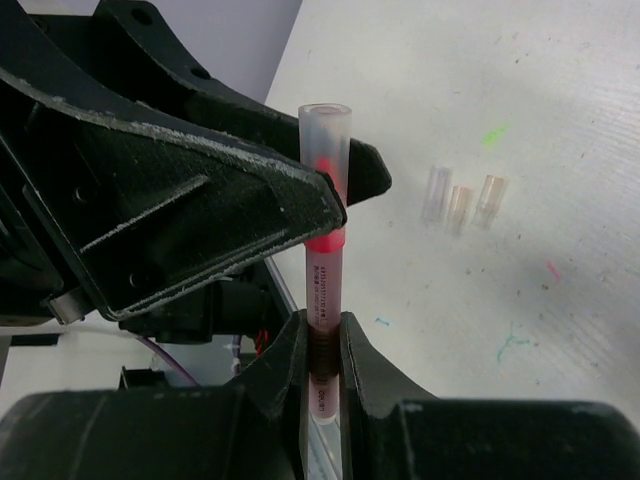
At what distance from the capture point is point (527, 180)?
0.234m

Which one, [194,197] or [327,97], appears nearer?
[194,197]

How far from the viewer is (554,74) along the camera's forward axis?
0.228 metres

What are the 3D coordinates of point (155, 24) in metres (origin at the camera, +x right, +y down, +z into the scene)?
(-0.064, -0.082, 0.144)

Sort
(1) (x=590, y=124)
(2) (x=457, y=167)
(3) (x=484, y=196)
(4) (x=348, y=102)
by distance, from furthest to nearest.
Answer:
(4) (x=348, y=102) > (2) (x=457, y=167) > (3) (x=484, y=196) > (1) (x=590, y=124)

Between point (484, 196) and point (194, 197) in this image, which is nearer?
point (194, 197)

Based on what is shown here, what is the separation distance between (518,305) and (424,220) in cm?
9.5

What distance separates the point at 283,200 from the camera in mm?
91

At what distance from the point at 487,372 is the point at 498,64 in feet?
0.658

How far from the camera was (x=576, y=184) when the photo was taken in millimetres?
211

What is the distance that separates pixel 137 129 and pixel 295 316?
0.242ft

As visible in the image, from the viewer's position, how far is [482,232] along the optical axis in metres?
0.254

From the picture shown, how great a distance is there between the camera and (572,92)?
0.718ft

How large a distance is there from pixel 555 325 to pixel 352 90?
29.4cm

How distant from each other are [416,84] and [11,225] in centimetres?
28.9

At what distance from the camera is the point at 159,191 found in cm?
10.9

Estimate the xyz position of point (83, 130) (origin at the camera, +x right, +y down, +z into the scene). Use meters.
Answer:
(-0.071, -0.034, 0.113)

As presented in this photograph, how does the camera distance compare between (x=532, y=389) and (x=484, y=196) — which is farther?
(x=484, y=196)

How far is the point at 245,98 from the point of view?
12.8cm

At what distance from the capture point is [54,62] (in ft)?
0.352

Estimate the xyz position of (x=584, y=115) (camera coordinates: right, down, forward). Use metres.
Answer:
(0.140, -0.071, 0.211)

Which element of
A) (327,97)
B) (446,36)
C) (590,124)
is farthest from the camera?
(327,97)
